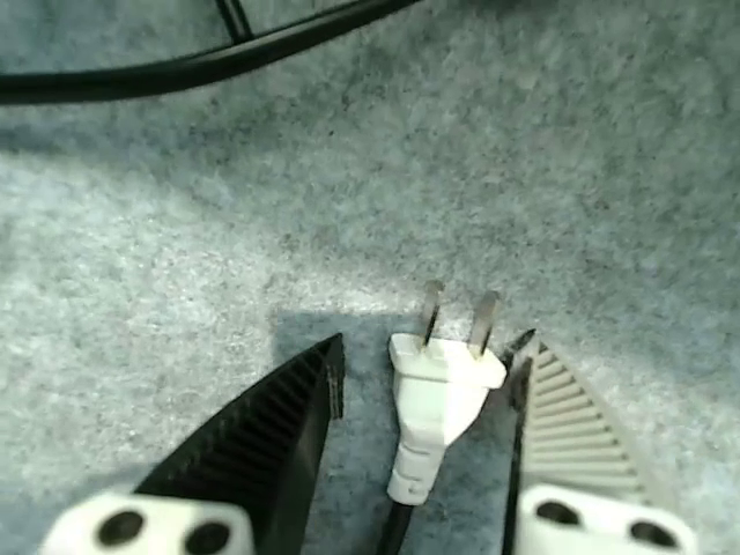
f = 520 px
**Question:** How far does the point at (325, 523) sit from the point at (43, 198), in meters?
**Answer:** Measured in 3D, the distance from the point at (43, 198) to the point at (325, 523) is 0.092 m.

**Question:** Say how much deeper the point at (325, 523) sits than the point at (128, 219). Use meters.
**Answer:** The front-to-back separation from the point at (128, 219) back to the point at (325, 523) is 0.026 m.

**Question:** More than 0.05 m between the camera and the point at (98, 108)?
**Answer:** yep

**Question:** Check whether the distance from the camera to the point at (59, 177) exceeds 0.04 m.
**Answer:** yep

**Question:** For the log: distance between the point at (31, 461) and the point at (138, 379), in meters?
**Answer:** Measured in 3D, the distance from the point at (31, 461) to the point at (138, 379) is 0.030 m.

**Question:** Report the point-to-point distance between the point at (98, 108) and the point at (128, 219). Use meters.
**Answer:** Between the point at (98, 108) and the point at (128, 219), the distance is 0.020 m.

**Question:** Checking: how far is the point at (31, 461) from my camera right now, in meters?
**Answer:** The range from the camera to the point at (31, 461) is 0.111 m.

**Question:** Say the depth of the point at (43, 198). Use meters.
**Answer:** Looking through the camera, the point at (43, 198) is about 0.096 m away.

